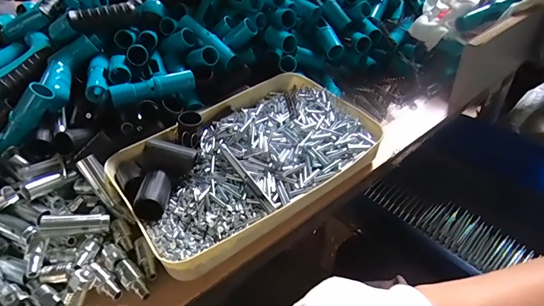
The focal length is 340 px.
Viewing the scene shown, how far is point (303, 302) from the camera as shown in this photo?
26.5 cm

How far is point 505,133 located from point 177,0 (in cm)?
65.4

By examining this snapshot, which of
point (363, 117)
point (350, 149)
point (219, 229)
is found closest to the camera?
point (219, 229)

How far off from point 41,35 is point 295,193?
1.632ft

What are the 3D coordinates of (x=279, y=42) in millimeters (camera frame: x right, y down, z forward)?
(13, -178, 540)

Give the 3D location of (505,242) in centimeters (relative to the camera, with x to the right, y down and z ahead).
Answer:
(44.4, 17.1, 63.8)

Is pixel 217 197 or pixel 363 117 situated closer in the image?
pixel 217 197

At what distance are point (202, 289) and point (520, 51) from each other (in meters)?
0.687

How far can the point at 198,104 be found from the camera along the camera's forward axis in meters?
0.529

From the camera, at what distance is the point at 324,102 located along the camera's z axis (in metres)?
0.486

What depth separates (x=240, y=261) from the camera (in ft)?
1.227

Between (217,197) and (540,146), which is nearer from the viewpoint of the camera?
(217,197)

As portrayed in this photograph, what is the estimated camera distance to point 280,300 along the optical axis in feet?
3.663

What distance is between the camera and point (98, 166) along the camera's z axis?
42.9 cm

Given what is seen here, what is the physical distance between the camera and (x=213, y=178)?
41.8 centimetres

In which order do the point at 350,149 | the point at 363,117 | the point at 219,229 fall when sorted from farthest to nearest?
the point at 363,117
the point at 350,149
the point at 219,229

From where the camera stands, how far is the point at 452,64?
1.829ft

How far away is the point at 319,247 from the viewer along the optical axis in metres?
1.108

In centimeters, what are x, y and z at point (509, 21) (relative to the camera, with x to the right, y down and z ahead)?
(37.4, -20.7, 52.7)

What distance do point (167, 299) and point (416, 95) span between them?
19.39 inches

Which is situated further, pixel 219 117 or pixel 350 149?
pixel 219 117

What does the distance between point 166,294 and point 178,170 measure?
0.144 metres

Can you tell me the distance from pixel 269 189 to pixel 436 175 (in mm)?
529
